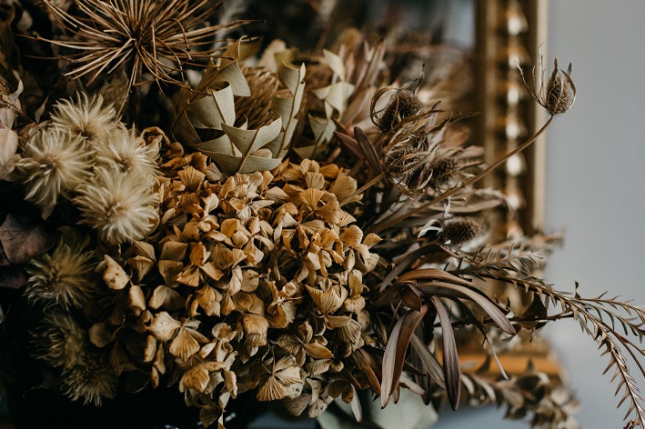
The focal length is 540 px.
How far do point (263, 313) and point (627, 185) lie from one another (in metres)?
0.55

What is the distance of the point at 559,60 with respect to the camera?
754 millimetres

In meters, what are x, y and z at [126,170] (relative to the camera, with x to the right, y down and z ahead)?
(-0.13, -0.03, 0.35)

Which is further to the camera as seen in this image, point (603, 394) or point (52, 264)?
point (603, 394)

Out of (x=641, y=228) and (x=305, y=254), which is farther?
(x=641, y=228)

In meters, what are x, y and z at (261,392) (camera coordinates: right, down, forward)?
(-0.04, 0.12, 0.36)

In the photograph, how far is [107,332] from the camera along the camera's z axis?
0.37 metres

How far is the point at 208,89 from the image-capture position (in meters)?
0.40

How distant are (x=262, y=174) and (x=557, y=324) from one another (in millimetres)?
590

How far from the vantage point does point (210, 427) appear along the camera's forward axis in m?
0.43

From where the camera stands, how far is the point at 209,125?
0.40 metres

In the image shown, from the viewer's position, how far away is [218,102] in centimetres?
38

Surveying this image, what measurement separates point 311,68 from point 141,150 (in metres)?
0.20

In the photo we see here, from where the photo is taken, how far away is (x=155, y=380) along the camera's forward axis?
340 millimetres

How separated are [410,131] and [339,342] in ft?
0.52

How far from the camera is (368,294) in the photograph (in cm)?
43

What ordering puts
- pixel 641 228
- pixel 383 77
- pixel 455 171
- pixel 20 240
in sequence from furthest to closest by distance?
pixel 641 228 > pixel 383 77 > pixel 455 171 > pixel 20 240

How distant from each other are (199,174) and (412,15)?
52cm

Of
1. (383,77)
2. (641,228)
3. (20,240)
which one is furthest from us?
(641,228)

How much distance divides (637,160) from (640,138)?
3cm

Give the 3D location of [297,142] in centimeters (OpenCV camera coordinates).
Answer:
(-2, -6, 46)

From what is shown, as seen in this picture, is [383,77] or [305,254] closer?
[305,254]

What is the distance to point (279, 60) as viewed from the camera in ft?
1.52
